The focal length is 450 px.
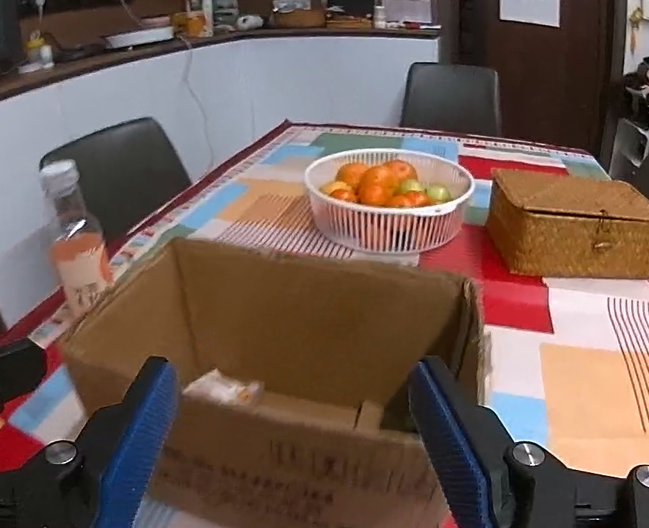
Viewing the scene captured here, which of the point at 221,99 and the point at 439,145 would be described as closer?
the point at 439,145

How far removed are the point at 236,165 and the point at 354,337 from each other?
2.262 ft

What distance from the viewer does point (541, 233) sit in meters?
0.523

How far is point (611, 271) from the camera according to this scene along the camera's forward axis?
1.758 feet

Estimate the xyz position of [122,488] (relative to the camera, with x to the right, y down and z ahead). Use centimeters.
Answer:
(-3.9, 4.5, 7.5)

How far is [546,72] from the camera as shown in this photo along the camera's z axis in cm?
204.7

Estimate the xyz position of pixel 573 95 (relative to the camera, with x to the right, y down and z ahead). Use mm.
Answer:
(1361, -880, 2058)

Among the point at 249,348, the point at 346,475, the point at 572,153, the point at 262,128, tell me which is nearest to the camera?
the point at 346,475

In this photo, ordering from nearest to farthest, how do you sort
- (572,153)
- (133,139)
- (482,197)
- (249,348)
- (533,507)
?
1. (533,507)
2. (249,348)
3. (482,197)
4. (133,139)
5. (572,153)

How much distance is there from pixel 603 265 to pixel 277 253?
463 mm

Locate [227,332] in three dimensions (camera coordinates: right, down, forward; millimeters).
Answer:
(-81, 58, 373)

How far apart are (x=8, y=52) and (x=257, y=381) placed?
139.4 cm

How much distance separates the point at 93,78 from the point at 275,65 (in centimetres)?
104.7

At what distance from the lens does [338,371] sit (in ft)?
1.183

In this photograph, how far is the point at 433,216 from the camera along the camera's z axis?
0.572 meters

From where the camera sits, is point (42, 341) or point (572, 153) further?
point (572, 153)

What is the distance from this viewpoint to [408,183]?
0.664 meters

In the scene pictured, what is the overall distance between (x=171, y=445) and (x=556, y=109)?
8.222ft

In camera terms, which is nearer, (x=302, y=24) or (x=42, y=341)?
(x=42, y=341)

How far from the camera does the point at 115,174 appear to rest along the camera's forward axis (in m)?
0.914

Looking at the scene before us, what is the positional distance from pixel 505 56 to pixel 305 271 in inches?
89.64

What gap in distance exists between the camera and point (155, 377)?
10.6 cm

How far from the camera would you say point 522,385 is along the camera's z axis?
1.297 feet
